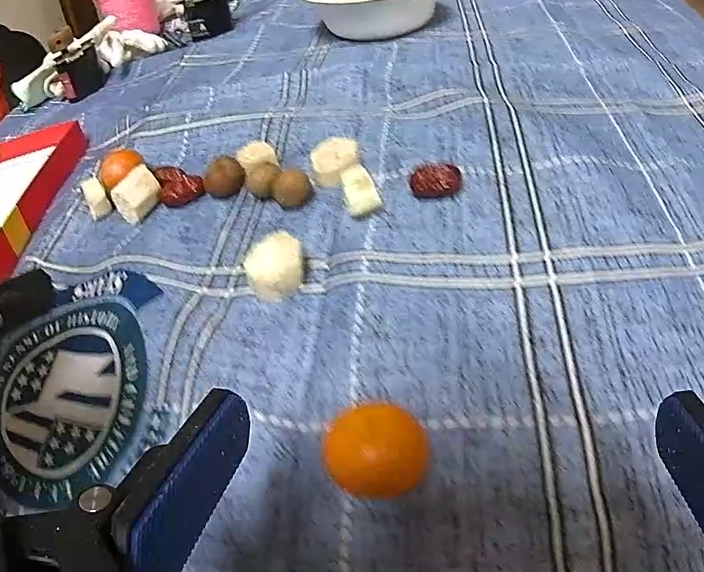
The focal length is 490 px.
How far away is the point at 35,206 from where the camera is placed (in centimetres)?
32.0

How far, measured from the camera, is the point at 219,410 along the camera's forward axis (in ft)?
0.331

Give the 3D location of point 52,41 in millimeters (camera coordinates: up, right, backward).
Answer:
(271, -373, -451)

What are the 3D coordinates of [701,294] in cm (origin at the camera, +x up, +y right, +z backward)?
(-0.6, 15.3, -17.8)

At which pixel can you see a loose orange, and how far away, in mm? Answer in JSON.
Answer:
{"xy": [374, 448], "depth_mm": 139}

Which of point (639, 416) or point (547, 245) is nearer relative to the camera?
point (639, 416)

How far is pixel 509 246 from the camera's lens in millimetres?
223

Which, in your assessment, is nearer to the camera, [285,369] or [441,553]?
[441,553]

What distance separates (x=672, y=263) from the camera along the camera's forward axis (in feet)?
0.636

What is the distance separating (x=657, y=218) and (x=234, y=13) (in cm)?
59.4

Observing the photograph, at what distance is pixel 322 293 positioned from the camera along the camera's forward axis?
225 mm

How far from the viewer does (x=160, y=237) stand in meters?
0.280

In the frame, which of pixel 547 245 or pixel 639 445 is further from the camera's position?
pixel 547 245

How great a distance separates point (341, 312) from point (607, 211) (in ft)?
0.472

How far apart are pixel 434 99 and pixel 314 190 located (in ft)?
0.394

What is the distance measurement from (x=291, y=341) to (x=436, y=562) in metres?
0.109

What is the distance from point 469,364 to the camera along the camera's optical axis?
0.185 metres

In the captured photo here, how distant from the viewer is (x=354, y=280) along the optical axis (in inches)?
8.94
